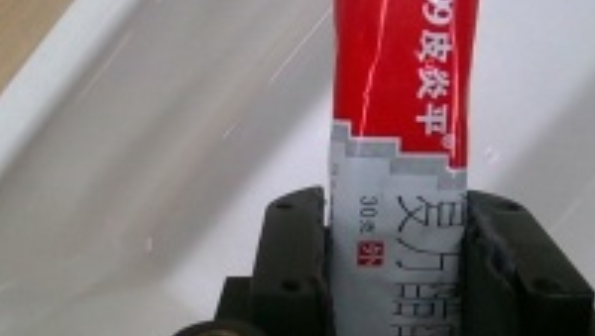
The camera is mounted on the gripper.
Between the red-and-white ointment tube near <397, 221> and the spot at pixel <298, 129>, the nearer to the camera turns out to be the red-and-white ointment tube near <397, 221>.
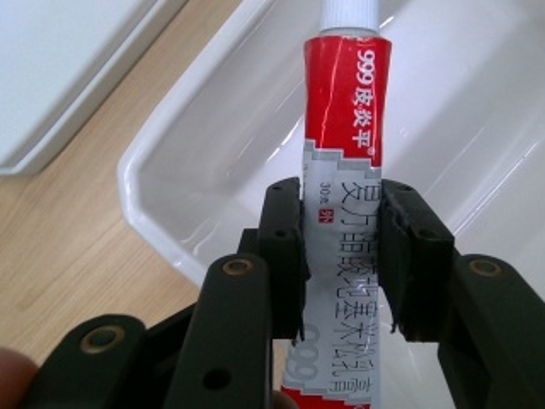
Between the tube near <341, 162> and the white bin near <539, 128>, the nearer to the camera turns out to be the tube.
